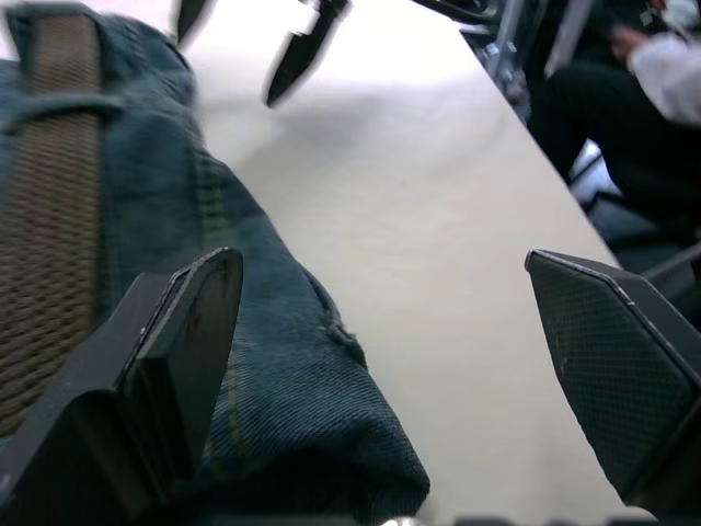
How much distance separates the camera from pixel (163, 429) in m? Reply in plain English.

About 0.065 m.

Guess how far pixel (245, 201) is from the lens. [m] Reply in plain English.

0.212 m.

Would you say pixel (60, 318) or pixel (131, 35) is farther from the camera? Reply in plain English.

Pixel (131, 35) sits farther back.

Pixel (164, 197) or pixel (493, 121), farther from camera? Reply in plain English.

Pixel (493, 121) is the more distant one.

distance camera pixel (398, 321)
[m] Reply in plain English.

Its depth is about 0.181 m.

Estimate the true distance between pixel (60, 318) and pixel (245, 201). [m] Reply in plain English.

My estimate is 0.097 m.

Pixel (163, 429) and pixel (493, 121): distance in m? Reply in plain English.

The distance is about 0.325 m.

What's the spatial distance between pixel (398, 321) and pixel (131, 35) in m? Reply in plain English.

Roughly 0.253 m.

